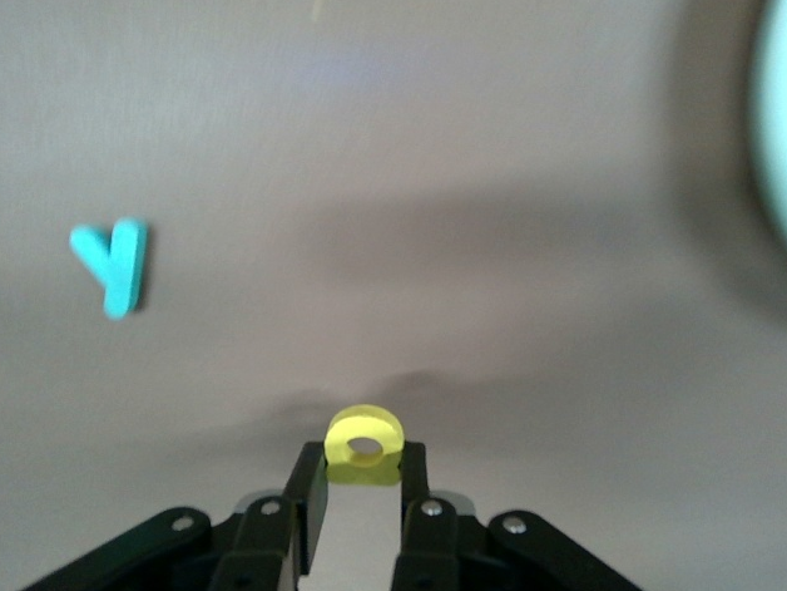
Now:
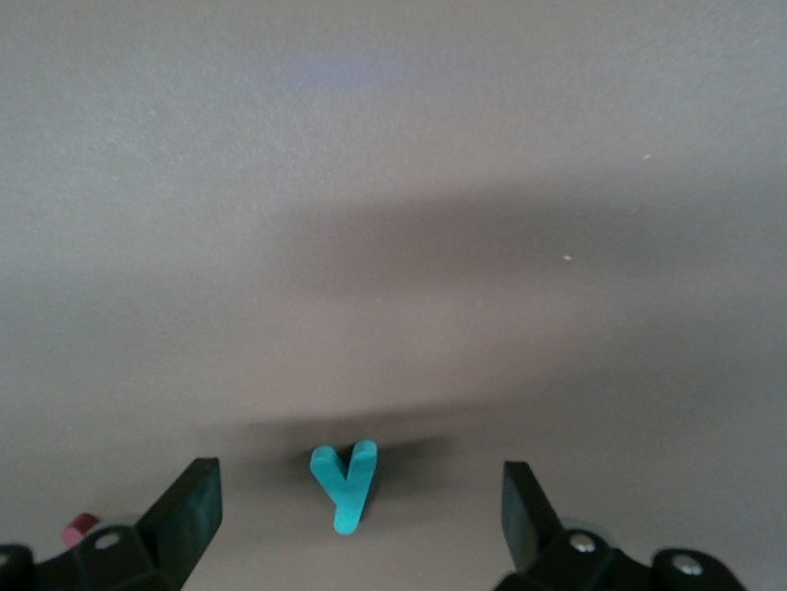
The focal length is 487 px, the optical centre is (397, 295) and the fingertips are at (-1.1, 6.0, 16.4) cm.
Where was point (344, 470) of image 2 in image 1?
[107, 244]
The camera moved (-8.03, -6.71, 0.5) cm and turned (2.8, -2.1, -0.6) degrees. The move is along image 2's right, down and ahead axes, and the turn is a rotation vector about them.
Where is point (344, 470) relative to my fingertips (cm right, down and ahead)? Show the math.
Match in image 1: (107, 244)
Lens distortion: small
Corrected for the turn = (107, 244) rotated by (-2.8, 2.1, 0.6) degrees = (132, 266)
Disparity in x = 132 - 344 = -212 px
Pixels from centre = 132 - 397 = -265 px
Depth = (focal length · move right - pixels from centre · move ahead) / disparity = (487 · (-8.03) - (-265) · 0.5) / (-212) = (-3910.61 - (-132.5)) / (-212) = -3778.11 / (-212) = 17.8 cm
Right of the camera = (x - centre x) · depth / focal length = (344 - 397) · 17.8 / 487 = -1.9 cm
Down from the camera = (y - centre y) · depth / focal length = (470 - 295) · 17.8 / 487 = 6.4 cm
Offset = (right, down, depth) - fingertips = (-1.9, 6.4, 17.8) - (-1.1, 6.0, 16.4) = (-0.8, 0.4, 1.4) cm
Between the fingers? maybe
